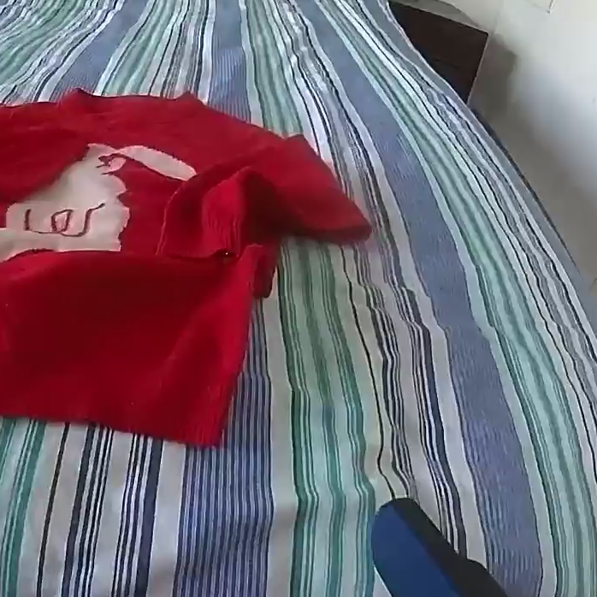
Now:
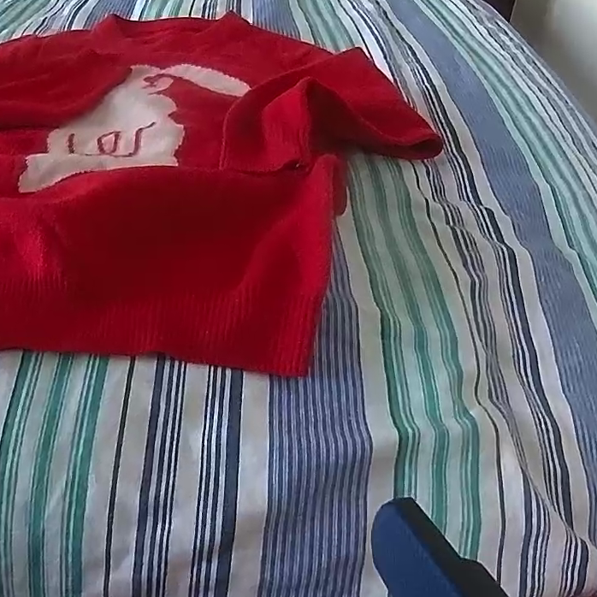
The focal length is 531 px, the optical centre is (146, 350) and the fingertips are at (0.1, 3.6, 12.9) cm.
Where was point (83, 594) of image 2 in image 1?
out of view
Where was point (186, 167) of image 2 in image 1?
[127, 251]
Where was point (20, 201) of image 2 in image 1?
out of view
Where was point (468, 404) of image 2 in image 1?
[368, 473]
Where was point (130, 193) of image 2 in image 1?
[74, 274]
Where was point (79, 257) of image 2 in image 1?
[26, 331]
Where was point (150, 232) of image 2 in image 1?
[89, 311]
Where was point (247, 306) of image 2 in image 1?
[171, 382]
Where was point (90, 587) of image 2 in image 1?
out of view
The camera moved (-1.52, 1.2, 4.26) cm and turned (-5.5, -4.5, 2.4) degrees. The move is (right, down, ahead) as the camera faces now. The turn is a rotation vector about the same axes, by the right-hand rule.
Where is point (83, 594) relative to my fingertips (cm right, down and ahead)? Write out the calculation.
Same point in image 1: out of view, so can't triangulate
Depth ≈ 25.7 cm
Right of the camera ≈ -3.3 cm
Down from the camera ≈ 12.9 cm
From the fingertips = (right, down, depth) - fingertips = (-3.3, 12.9, 25.7) - (0.1, 3.6, 12.9) = (-3.4, 9.3, 12.8) cm
If I closed now, would that point be between the fingertips? no
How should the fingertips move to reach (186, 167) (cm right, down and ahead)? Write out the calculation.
Same point in image 1: (127, 251)
Lens distortion: too large to triangulate
Depth ≈ 33.8 cm
Right of the camera ≈ 2.7 cm
Down from the camera ≈ -12.2 cm
From the fingertips = (right, down, depth) - fingertips = (2.7, -12.2, 33.8) - (0.1, 3.6, 12.9) = (2.6, -15.8, 20.9) cm
If I closed now, would that point be between the fingertips? no
